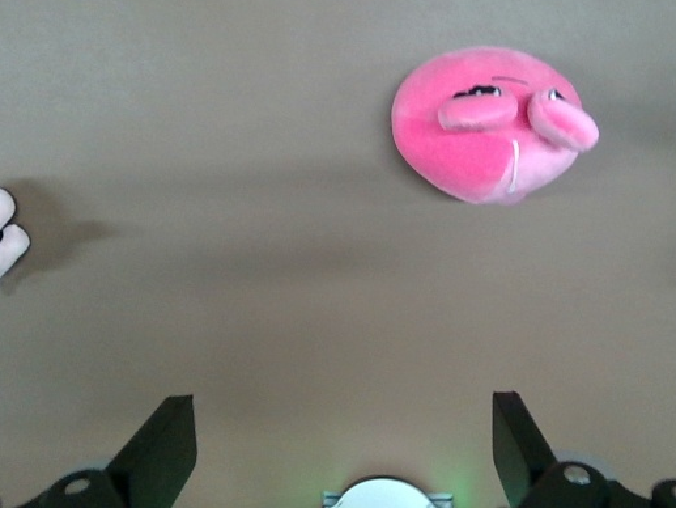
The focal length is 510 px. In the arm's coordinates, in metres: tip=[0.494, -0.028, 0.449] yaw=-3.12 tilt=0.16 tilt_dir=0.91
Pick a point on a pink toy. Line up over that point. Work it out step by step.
Pink toy: at (488, 121)
Spot straight below the gripper: (401, 179)
Gap right in the picture ≈ 0.077 m
Gap up in the picture ≈ 0.075 m
Picture right, in the arm's axes = (cos(yaw), sin(yaw)) = (cos(-3.12), sin(-3.12)) = (-1.000, -0.022)
Picture up, in the arm's axes = (-sin(yaw), cos(yaw)) = (0.022, -1.000)
Move = gap right * picture right + gap up * picture up = 0.077 * (-1.000, -0.022) + 0.075 * (0.022, -1.000) = (-0.075, -0.077) m
Target = tip + move = (0.494, -0.028) + (-0.075, -0.077) = (0.419, -0.105) m
Length of the move = sqrt((-0.075)^2 + (-0.077)^2) = 0.107 m
Lined up to begin with (within 0.02 m)? 0.107 >= 0.02, so no
